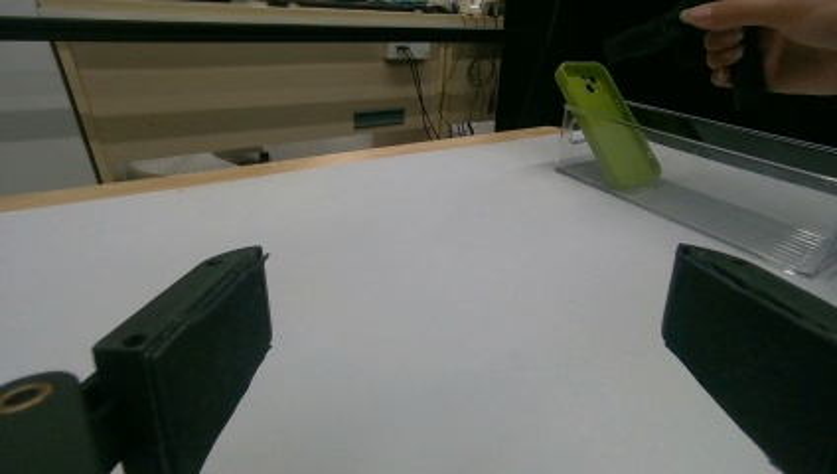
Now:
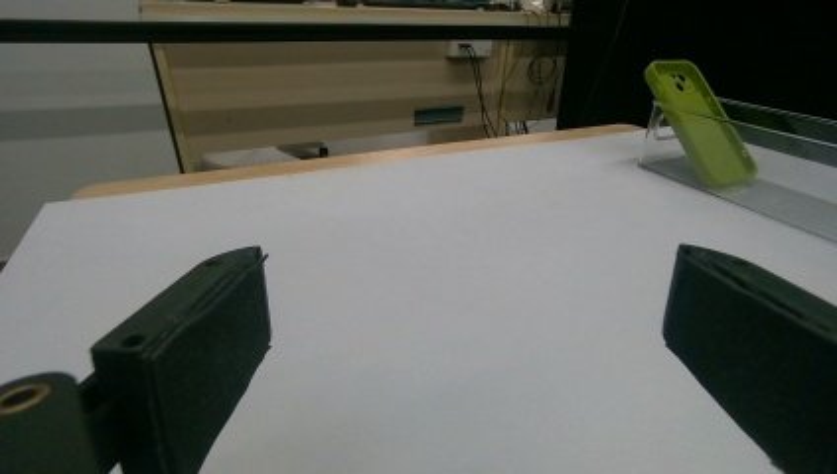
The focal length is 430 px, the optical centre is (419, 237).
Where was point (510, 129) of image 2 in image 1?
[453, 131]
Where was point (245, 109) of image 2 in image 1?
[170, 114]
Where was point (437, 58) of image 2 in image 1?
[375, 60]
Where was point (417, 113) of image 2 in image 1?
[356, 117]
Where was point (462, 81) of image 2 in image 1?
[402, 84]
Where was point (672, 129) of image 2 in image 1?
[582, 133]
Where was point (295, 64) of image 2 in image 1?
[223, 66]
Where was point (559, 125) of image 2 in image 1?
[497, 127]
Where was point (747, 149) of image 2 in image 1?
[652, 151]
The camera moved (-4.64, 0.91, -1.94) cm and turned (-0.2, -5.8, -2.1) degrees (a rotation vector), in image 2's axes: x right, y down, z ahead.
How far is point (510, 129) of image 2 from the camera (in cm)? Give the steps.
Match in image 1: (453, 131)
Lens distortion: small
Corrected for the turn = (453, 131) rotated by (0.2, 5.8, 2.1) degrees = (501, 130)
Parallax in x = 501 - 510 = -9 px, too small to triangulate
Estimated depth ≈ 180.5 cm
